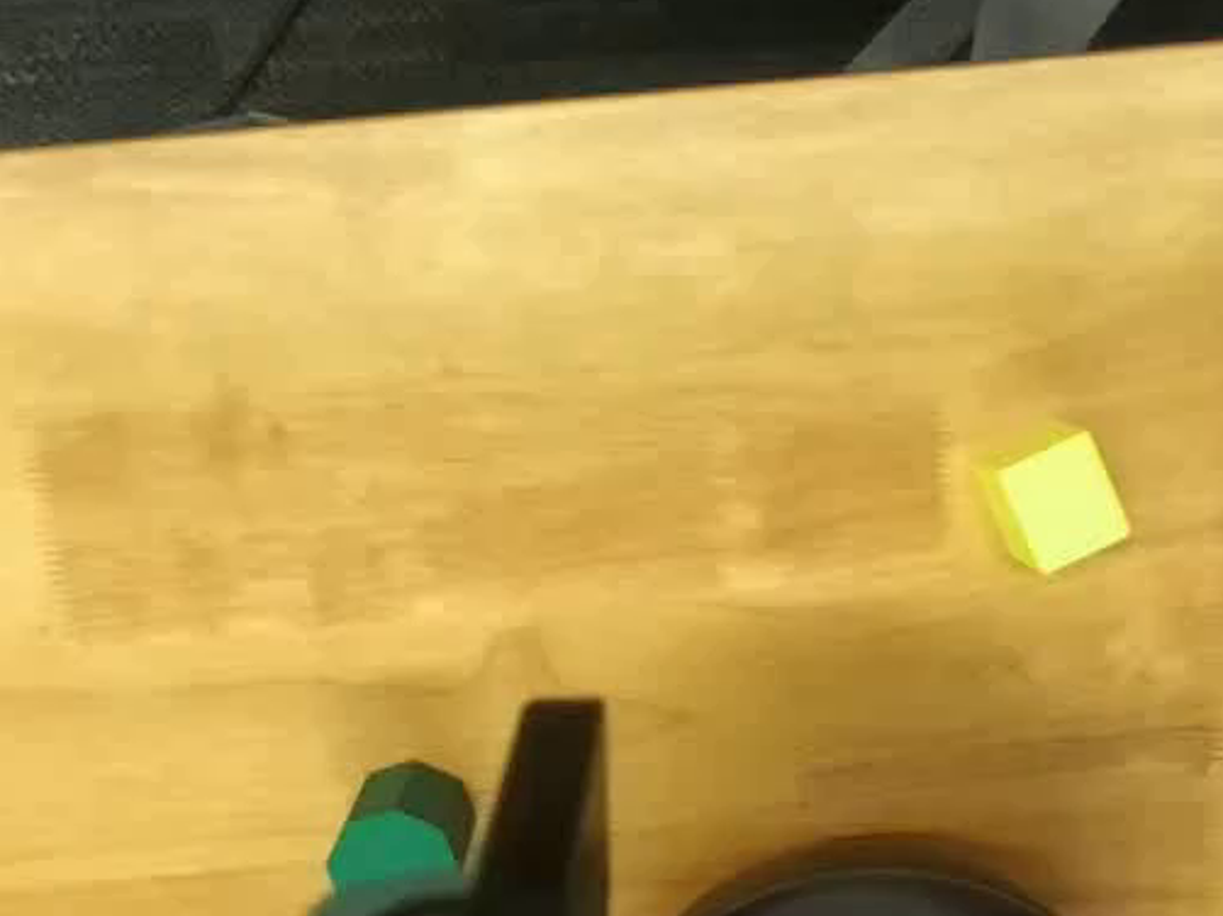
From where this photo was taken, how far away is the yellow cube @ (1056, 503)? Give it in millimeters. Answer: around 520 millimeters
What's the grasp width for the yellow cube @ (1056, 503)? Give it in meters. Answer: around 0.035 meters
